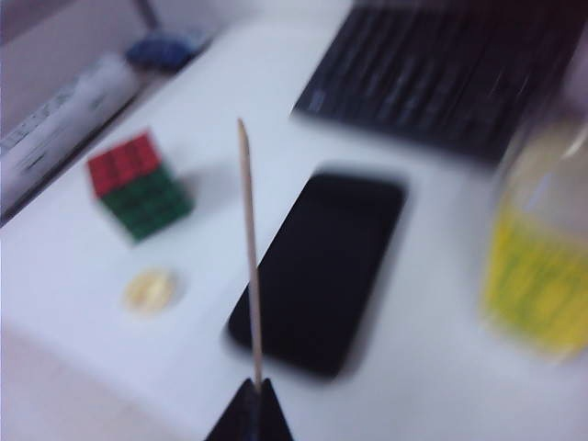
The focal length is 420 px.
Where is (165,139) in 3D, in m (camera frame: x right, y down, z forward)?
(-0.146, -0.088, 0.458)

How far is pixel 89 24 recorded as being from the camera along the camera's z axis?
66.3 centimetres

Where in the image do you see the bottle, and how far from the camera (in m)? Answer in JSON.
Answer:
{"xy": [542, 266], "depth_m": 0.159}

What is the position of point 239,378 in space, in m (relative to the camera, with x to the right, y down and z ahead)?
(-0.038, 0.101, 0.265)

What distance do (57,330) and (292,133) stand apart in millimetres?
262

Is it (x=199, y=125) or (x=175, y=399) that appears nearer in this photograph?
(x=175, y=399)

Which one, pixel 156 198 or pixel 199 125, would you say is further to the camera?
pixel 199 125

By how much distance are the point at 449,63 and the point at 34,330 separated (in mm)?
400

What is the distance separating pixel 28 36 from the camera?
1.966 ft

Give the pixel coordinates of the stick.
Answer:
[252,258]

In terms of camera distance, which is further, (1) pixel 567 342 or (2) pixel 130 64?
(2) pixel 130 64

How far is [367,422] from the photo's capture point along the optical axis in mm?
231

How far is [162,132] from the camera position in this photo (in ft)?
1.534

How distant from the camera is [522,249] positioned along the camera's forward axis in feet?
0.530

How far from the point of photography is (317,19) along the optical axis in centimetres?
54.2

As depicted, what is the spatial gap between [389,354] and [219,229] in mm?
173

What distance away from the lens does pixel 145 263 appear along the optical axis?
34.6 centimetres

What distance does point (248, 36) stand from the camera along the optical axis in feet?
1.862

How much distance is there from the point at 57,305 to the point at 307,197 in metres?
0.220
